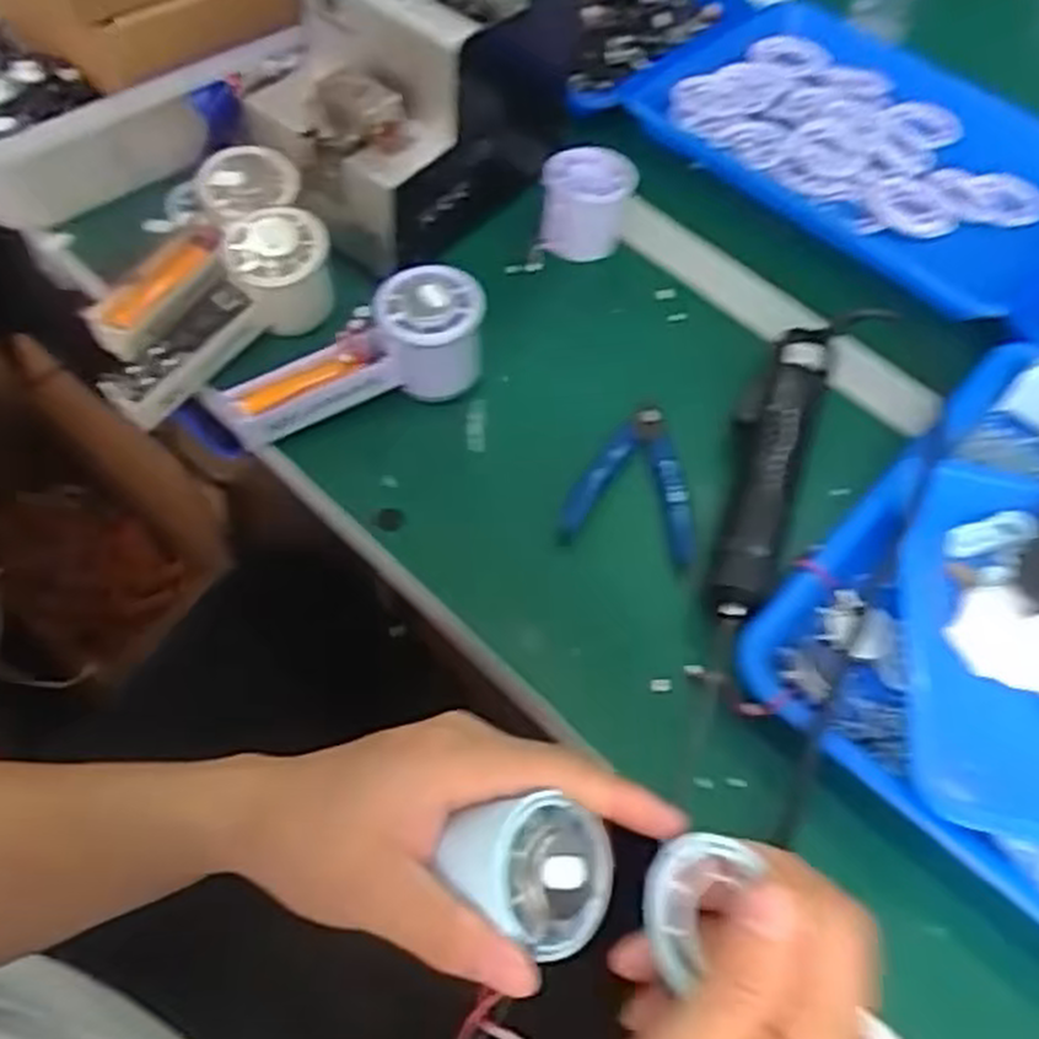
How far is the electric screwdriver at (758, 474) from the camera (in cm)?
55.0
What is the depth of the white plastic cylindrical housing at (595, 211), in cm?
66.0
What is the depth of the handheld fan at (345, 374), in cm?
56.2
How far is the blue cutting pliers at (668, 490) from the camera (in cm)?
55.8
